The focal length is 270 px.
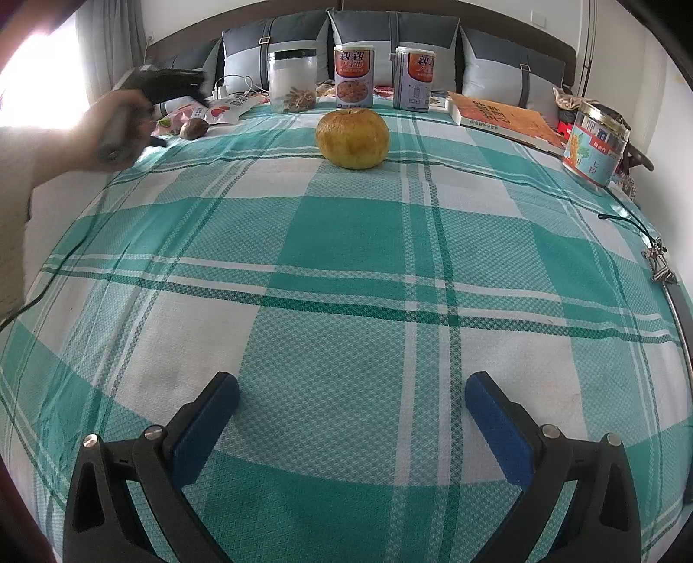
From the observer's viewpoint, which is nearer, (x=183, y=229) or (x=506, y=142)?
(x=183, y=229)

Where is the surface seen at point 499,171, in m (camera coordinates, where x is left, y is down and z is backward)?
(-0.160, -0.136, -0.231)

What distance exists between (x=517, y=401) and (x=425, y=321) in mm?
61

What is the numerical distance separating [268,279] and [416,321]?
0.269 ft

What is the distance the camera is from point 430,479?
0.273 feet

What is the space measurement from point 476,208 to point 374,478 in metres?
0.193

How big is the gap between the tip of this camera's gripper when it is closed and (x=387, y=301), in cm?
3.9

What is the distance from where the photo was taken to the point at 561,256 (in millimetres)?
155

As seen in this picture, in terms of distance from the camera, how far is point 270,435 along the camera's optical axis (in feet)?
0.314

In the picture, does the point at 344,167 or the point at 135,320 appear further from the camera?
the point at 344,167

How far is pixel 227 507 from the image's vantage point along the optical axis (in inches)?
2.92

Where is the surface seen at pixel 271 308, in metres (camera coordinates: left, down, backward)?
(0.040, 0.005, -0.132)

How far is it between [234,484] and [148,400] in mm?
62

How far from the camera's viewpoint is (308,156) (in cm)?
23.5

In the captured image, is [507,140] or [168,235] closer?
[168,235]

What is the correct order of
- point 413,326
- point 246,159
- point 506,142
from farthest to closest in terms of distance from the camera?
point 506,142
point 246,159
point 413,326

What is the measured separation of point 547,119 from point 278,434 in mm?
1469

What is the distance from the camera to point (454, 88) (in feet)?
2.840

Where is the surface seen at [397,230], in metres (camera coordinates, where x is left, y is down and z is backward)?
(-0.030, -0.043, -0.166)

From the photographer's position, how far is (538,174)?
0.240m

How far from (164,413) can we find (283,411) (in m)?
0.062

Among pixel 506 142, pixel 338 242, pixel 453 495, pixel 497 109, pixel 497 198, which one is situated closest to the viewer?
pixel 453 495

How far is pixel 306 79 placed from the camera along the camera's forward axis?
329 mm

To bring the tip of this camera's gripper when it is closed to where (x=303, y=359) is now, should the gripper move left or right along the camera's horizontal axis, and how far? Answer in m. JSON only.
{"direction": "left", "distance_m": 0.022}

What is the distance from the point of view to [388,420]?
0.326 ft

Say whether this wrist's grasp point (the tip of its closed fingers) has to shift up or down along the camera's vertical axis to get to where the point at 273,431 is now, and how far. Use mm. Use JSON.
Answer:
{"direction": "down", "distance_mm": 18}

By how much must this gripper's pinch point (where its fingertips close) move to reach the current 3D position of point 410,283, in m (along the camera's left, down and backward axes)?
(-0.031, -0.044, -0.011)
